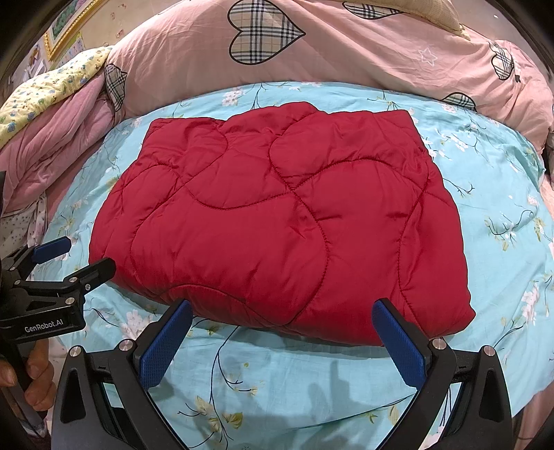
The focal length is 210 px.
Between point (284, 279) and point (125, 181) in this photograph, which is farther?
point (125, 181)

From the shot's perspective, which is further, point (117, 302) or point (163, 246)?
point (117, 302)

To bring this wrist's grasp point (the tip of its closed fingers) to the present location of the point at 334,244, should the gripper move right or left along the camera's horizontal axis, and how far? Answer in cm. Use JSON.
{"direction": "right", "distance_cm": 4.2}

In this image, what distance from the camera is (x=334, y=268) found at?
15.9 cm

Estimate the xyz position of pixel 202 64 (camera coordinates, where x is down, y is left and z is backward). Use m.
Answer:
(-0.476, 0.218, -0.425)

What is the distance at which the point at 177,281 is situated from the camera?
178mm

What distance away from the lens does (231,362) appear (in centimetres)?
20.9

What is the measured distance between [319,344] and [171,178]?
26.0cm

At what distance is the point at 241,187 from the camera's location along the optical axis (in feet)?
0.67

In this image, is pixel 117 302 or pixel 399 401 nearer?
pixel 399 401

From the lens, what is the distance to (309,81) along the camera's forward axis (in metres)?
0.46

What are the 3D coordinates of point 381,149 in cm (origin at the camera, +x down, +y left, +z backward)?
(-9.6, -11.2, -20.6)

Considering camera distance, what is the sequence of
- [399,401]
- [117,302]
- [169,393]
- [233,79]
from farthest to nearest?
[233,79] > [117,302] > [169,393] > [399,401]

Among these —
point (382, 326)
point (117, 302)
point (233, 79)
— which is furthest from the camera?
point (233, 79)

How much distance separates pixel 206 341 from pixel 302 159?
23.2 centimetres

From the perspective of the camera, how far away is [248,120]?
27.8cm

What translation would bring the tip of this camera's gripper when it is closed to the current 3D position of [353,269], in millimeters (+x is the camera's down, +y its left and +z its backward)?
(-11, -55, -27)

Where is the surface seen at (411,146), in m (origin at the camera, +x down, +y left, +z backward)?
(-0.112, -0.166, -0.217)

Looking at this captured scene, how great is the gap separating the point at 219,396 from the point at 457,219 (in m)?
0.33

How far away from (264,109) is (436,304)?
0.31m

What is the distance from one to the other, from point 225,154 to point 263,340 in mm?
221

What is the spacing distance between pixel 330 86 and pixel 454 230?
47.7 centimetres

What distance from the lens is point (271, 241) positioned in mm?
172

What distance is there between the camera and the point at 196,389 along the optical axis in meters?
0.20

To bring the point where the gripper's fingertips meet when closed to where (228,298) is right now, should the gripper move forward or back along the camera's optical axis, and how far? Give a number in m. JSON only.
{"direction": "forward", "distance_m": 0.040}

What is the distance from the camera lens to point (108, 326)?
21.9 cm

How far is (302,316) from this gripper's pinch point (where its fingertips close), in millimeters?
42
